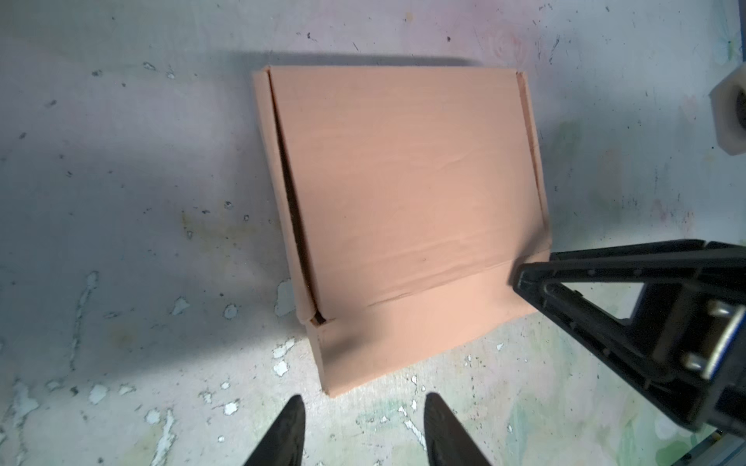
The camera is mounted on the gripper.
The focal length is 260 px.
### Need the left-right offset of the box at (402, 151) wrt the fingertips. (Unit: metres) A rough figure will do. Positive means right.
0.02

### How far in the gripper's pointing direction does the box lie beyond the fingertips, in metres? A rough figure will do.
0.07

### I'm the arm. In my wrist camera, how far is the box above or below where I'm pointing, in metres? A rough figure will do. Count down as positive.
-0.07

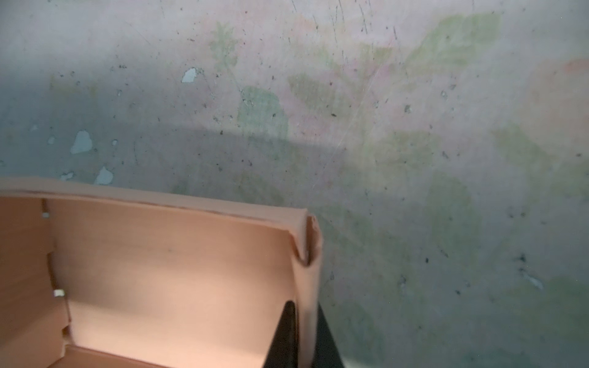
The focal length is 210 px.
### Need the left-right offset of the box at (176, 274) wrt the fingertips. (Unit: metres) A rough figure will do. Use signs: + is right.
-0.07

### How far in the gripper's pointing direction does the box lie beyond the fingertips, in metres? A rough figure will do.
0.02

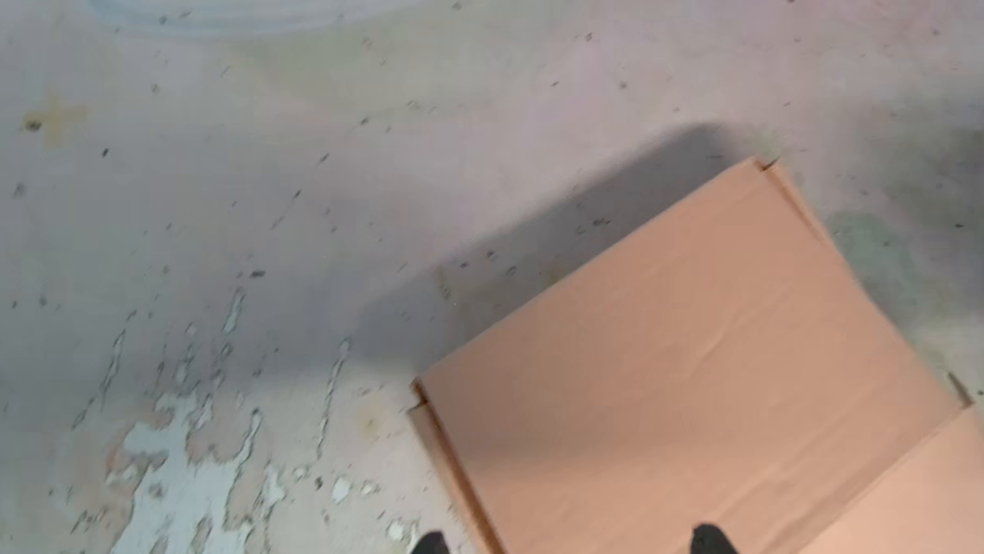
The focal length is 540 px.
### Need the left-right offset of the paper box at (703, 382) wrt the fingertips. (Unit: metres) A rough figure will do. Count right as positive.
0.05

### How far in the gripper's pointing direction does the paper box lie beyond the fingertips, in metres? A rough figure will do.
0.08

